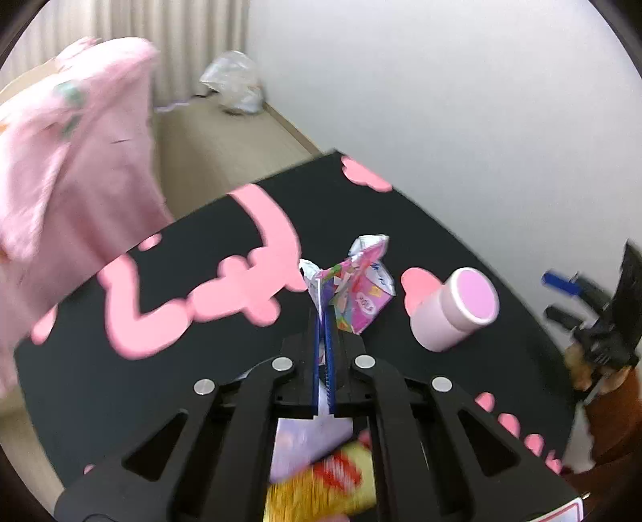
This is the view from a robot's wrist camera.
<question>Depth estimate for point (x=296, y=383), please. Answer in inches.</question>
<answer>2.9 in.</answer>
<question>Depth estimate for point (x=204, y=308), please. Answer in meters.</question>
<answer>0.180 m.</answer>
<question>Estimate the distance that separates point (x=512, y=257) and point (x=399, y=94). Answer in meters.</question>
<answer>0.574 m.</answer>
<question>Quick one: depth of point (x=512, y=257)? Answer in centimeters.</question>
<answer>50.0 cm.</answer>
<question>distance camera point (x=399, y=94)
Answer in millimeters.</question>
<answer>612 mm.</answer>
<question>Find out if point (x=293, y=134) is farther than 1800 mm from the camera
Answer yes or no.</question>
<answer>No.</answer>
